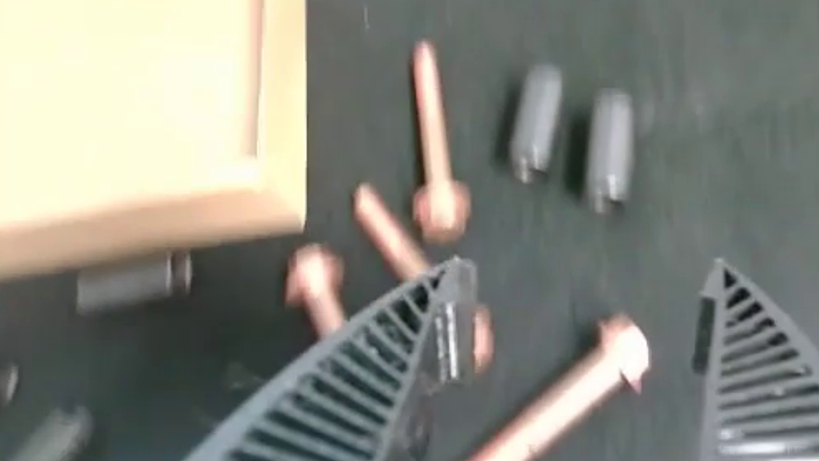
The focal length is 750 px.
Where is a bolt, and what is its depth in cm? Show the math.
Pixel: (315, 271)
Opposite edges: (312, 244), (315, 330)
Size in pixels = √((315 − 312)² + (330 − 244)²) = 86 px
Real size ≈ 3.2 cm
Distance = focal length × real size ÷ size in pixels = 750 × 3.2 ÷ 86 = 27.9 cm
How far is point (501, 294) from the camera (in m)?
0.262
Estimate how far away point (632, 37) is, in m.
0.299
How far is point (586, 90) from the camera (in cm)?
29.1
